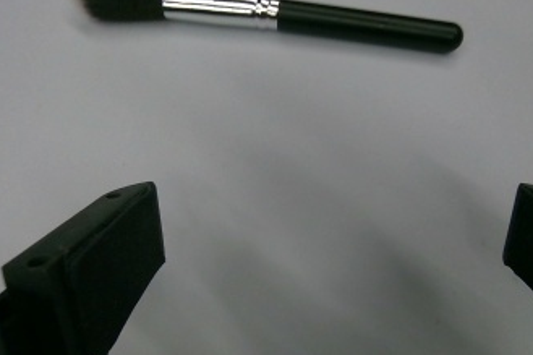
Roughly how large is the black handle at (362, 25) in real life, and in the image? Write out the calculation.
Real span ~ 7.3 cm
Edge pixels: (279, 14), (462, 40)
Span in pixels = sqrt((462 - 279)**2 + (40 - 14)**2) = 185 px
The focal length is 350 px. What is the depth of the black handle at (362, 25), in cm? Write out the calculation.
Distance = focal length * real span / span in pixels = 350 * 7.3 / 185 = 13.8 cm
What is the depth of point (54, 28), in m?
0.143
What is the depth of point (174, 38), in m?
0.144
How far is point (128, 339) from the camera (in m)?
0.108
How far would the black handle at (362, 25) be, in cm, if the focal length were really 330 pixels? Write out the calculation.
Distance = focal length * real span / span in pixels = 330 * 7.3 / 185 = 13.0 cm
